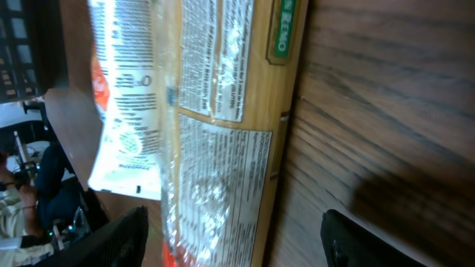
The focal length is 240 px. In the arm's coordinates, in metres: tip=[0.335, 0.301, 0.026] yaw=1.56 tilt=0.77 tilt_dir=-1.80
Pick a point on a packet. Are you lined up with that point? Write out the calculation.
Packet: pixel (223, 111)
Spot straight below the gripper: (275, 195)
Error right in the image ≈ -0.015 m
Error up in the image ≈ 0.040 m
Image right, in the arm's axes = (cos(yaw), sin(yaw)) = (cos(1.56), sin(1.56)) = (0.011, 1.000)
Image up, in the arm's axes = (-sin(yaw), cos(yaw)) = (-1.000, 0.011)
Move = error right * image right + error up * image up = -0.015 * (0.011, 1.000) + 0.040 * (-1.000, 0.011) = (-0.040, -0.015) m
New position = tip + move = (0.335, 0.301) + (-0.040, -0.015) = (0.295, 0.286) m
Distance to move = sqrt((-0.040)^2 + (-0.015)^2) = 0.043 m
Lined up (within 0.02 m)? 0.043 >= 0.02, so no
